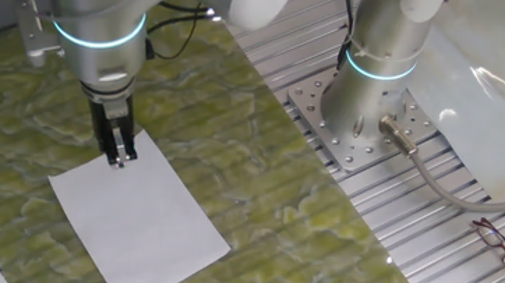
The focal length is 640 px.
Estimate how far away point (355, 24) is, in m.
1.058
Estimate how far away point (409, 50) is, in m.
1.040
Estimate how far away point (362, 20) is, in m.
1.031
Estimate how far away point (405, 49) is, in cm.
103.3
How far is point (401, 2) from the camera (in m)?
0.945
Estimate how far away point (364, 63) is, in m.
1.079
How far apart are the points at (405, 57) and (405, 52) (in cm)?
1.5
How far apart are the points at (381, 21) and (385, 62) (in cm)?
8.0
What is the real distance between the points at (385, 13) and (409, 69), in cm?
14.3
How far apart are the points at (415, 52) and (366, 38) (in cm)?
8.7
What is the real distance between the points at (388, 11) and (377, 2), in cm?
2.4
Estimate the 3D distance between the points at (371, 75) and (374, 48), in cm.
6.1
